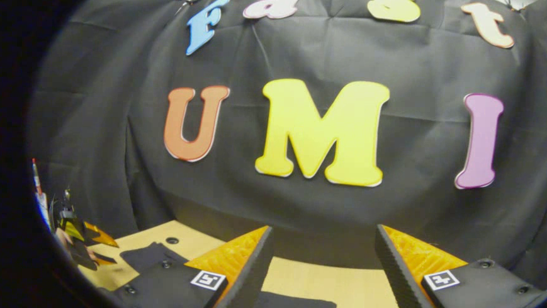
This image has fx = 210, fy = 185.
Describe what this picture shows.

An open gripper with orange and black fingers is in front of a black cloth backdrop with colourful letters on it, including a row spelling UMI, above a pale wooden surface.

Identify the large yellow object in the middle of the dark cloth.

It is a letter M.

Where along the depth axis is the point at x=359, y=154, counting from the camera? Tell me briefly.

About 645 millimetres.

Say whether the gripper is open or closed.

The gripper is open.

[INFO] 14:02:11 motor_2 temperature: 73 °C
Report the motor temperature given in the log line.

The motor temperature is 73 °C.

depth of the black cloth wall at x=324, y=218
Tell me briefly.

695 millimetres.

